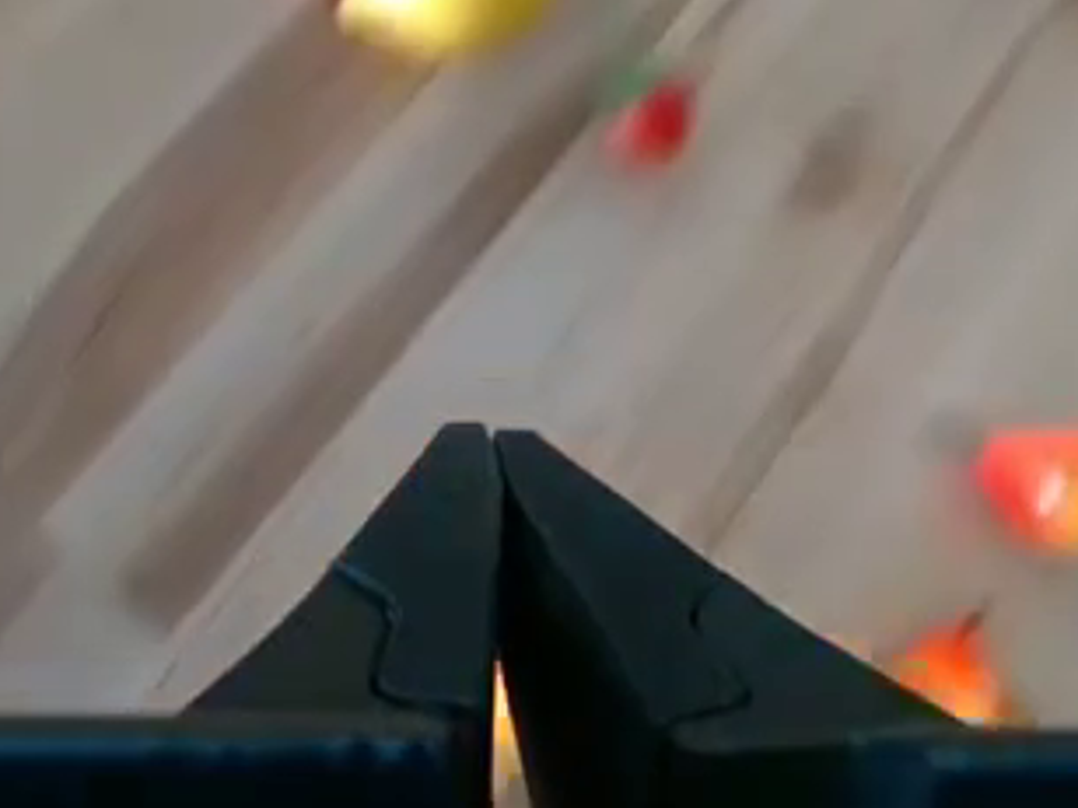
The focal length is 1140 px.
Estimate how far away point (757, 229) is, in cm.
33.1
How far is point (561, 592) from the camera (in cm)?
7.4
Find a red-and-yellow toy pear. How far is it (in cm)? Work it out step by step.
Position in the image: (1048, 470)
Endpoints: (1053, 428), (1053, 550)
Apparent size = 550 - 428 = 122 px
Actual size ≈ 3.2 cm
Depth = focal length · actual size / apparent size = 1140 · 3.2 / 122 = 29.9 cm
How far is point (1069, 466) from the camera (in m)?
0.294
